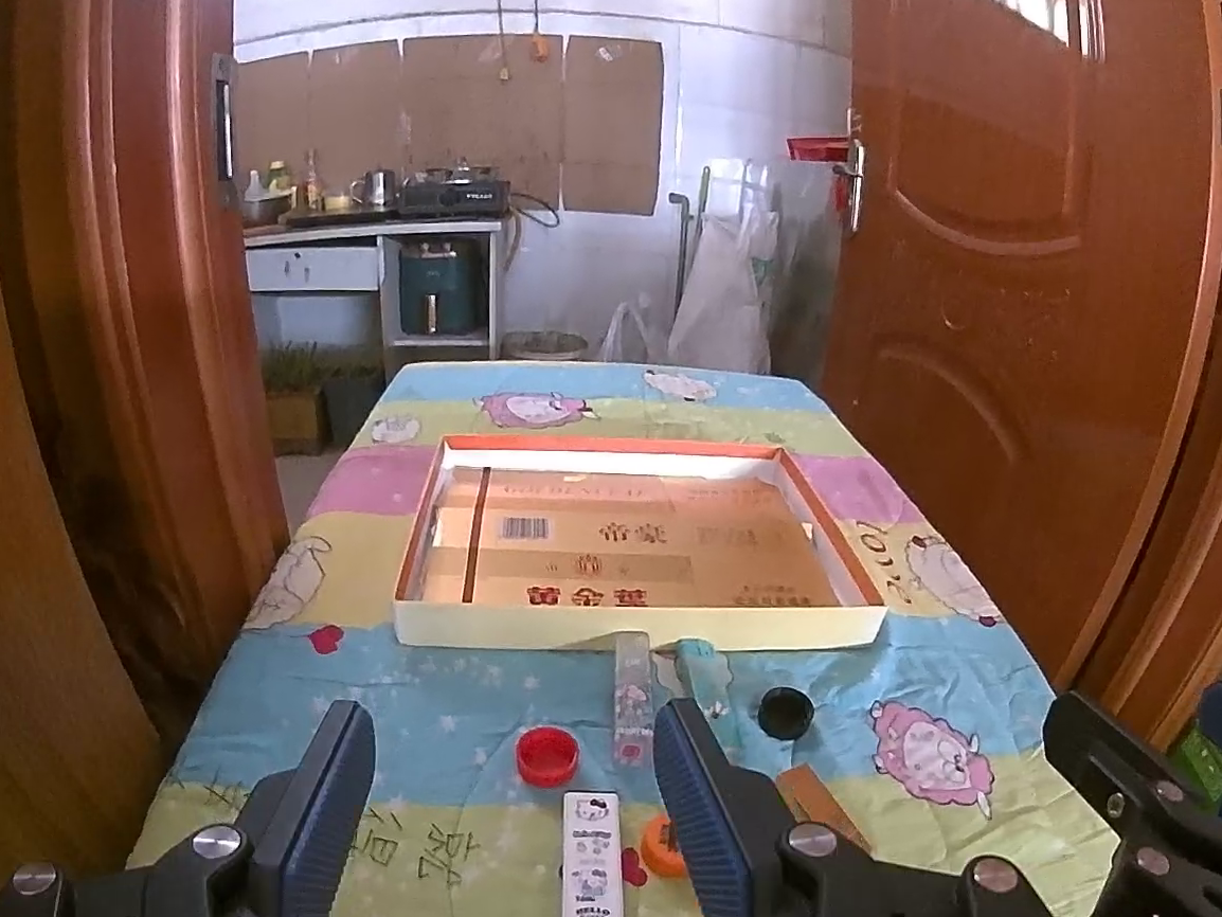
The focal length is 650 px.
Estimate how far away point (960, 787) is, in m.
0.275
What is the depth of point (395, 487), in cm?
53.7
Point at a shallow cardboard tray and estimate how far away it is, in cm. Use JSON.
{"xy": [636, 617], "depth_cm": 36.2}
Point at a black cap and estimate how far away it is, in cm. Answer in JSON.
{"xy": [787, 714], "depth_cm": 31.8}
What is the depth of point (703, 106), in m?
1.821
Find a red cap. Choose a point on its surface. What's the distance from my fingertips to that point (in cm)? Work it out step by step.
Where the fingertips would meet: pixel (516, 715), depth ≈ 13.1 cm
Red cap: pixel (547, 752), depth ≈ 30.7 cm
Forward = object depth - fingertip depth = 30.7 - 13.1 = 17.6 cm
Right of the fingertips ≈ 1.5 cm
Down from the fingertips ≈ 6.6 cm
Distance = √(forward² + right² + down²) = √(17.6² + 1.5² + 6.6²) = 18.9 cm
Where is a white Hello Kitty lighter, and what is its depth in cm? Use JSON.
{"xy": [594, 871], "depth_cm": 24.7}
